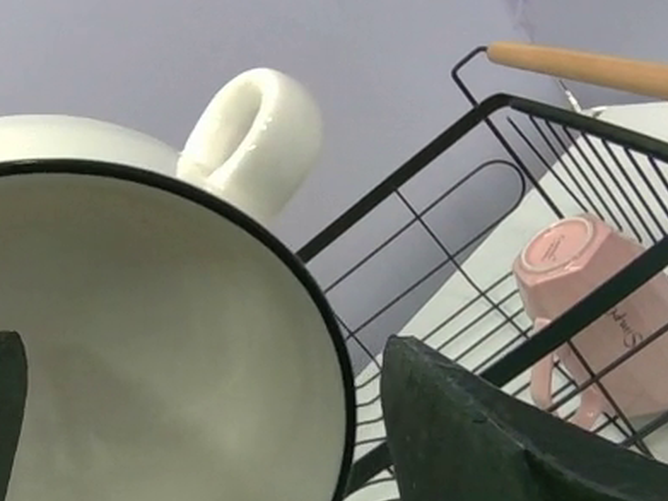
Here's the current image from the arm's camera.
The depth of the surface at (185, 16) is 69.0 cm.
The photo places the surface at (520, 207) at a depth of 81.3 cm.
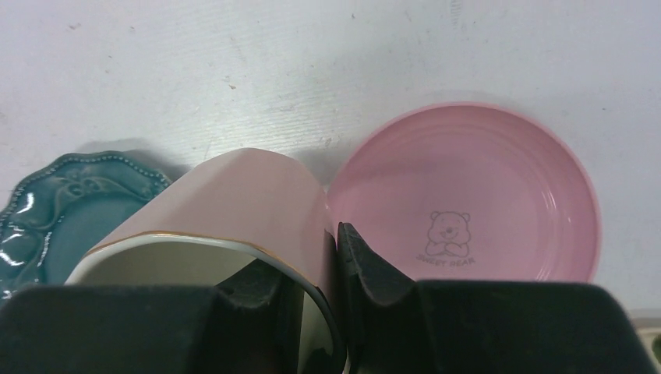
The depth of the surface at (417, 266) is 26.8 cm.
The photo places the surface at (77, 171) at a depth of 25.8 cm.
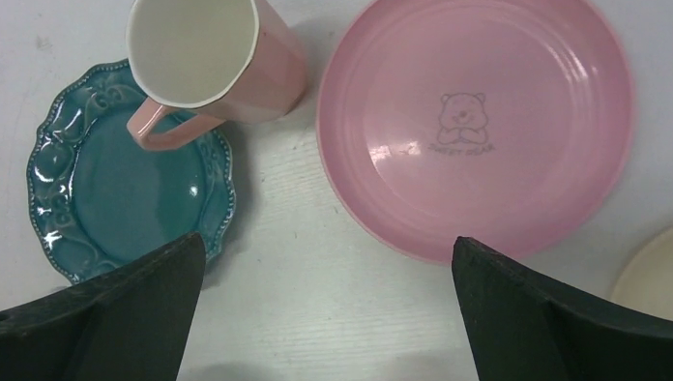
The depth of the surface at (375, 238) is 28.8 cm.
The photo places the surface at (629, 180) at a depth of 27.1 cm.
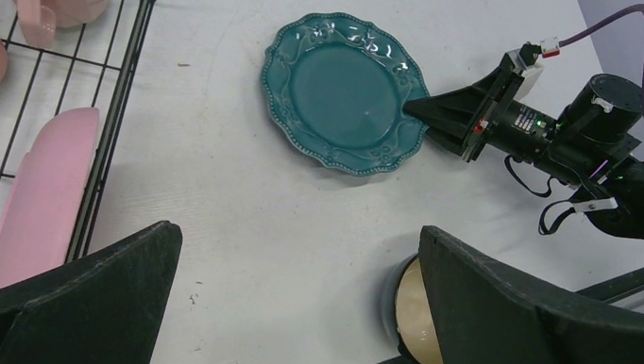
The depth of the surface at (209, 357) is 36.7 cm.
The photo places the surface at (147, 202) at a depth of 37.8 cm.
